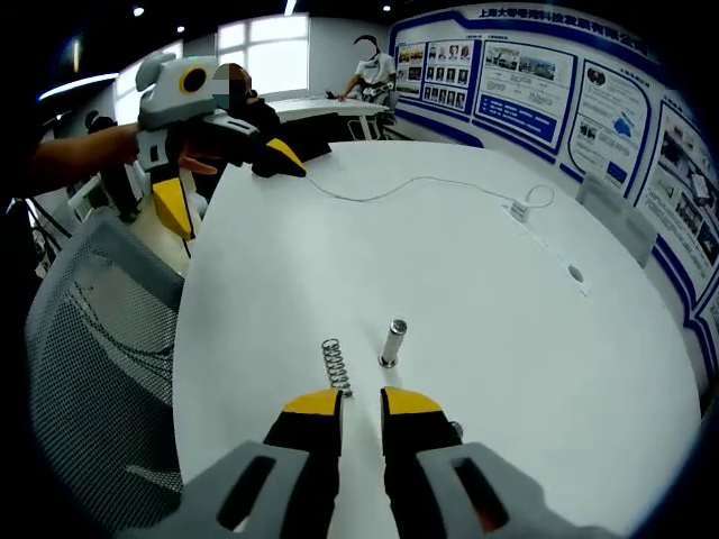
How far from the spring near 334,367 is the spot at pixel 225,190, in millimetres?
~455 millimetres

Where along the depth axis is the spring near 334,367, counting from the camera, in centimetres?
~18.8 centimetres

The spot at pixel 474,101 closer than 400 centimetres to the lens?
Yes

